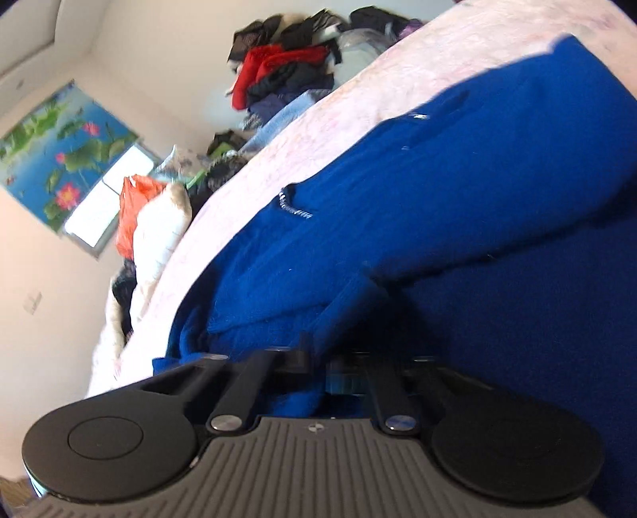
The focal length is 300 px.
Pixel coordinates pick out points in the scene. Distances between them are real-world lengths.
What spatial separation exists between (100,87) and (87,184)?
112.3 centimetres

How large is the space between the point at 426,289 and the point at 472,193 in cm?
6.7

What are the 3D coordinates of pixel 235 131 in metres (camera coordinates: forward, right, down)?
(2.567, -0.770, -1.294)

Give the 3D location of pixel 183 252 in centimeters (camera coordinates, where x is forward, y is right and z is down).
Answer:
(72.8, -34.9, -3.7)

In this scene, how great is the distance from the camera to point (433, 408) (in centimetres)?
6.4

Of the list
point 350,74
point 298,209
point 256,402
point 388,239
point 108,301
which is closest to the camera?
point 256,402

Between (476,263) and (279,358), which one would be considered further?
(476,263)

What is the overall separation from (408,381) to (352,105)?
1.548ft

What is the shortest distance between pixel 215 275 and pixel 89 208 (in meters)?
2.246

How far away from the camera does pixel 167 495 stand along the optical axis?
0.108 ft

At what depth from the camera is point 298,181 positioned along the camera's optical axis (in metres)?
0.399

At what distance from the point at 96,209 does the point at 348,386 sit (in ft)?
8.322

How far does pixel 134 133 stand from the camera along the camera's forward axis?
7.144 ft

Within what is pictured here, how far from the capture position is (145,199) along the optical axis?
42.03 inches

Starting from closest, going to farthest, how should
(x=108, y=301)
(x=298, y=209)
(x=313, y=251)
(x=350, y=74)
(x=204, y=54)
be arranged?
(x=313, y=251) < (x=298, y=209) < (x=108, y=301) < (x=350, y=74) < (x=204, y=54)

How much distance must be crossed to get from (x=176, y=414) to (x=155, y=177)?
269.7cm

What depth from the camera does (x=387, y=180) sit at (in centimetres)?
23.0

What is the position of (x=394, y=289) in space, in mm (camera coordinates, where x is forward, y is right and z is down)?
(162, 44, 13)

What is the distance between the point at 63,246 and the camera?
5.264 feet

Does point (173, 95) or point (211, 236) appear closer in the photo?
point (211, 236)

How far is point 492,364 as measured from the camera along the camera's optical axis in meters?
0.102

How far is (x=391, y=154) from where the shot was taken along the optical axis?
9.78 inches

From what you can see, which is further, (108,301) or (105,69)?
(105,69)
